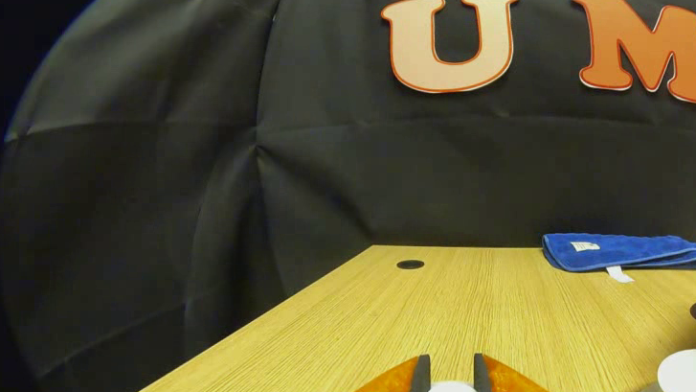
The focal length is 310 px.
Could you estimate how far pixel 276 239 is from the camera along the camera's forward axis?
765mm

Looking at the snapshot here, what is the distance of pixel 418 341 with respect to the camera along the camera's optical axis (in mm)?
301

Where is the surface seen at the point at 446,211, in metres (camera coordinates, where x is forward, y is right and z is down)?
(0.669, 0.223, 0.038)

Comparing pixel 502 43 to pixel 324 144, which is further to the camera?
pixel 324 144

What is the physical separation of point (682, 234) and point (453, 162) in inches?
23.53

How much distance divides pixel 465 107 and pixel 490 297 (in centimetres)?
44.7

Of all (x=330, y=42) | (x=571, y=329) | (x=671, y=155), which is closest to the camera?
(x=571, y=329)

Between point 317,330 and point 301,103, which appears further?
point 301,103

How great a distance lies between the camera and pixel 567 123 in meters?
0.50

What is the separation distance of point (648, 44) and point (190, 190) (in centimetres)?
100.3

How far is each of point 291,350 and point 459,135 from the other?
559 millimetres

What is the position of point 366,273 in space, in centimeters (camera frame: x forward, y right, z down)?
(57.3, 3.1, 16.8)

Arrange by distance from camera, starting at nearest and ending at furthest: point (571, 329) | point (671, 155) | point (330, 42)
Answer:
point (571, 329), point (671, 155), point (330, 42)

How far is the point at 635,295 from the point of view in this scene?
0.923 ft

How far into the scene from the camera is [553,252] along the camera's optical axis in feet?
1.69

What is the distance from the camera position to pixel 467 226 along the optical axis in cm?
66.2

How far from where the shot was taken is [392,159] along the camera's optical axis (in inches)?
27.56

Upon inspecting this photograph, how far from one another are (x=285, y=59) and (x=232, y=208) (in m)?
0.43

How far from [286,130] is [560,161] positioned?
24.74 inches

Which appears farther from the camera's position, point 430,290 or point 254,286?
point 254,286

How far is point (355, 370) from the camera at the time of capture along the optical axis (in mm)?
255

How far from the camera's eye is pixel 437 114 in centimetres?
63.3

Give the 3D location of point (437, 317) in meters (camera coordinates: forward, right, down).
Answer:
(0.356, 0.110, 0.180)
